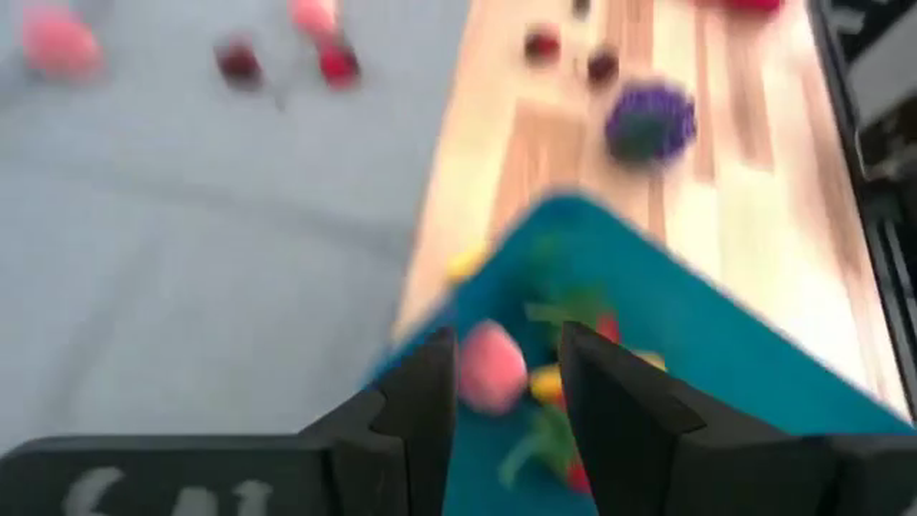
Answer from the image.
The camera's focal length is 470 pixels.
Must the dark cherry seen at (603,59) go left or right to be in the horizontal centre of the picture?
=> Left
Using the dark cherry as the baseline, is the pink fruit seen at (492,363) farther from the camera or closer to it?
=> Closer
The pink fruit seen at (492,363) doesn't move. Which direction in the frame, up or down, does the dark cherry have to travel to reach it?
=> Down
